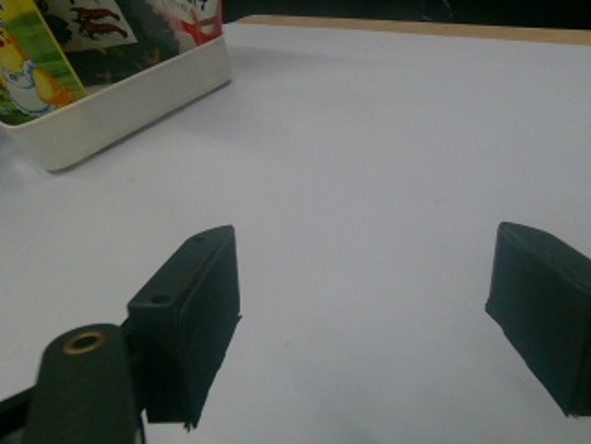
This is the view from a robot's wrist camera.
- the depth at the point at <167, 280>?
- 0.076 metres.
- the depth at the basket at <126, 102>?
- 0.383 metres.
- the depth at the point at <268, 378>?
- 0.176 metres.
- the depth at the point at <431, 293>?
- 0.187 metres.
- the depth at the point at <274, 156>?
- 0.314 metres.
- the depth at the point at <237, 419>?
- 0.166 metres.
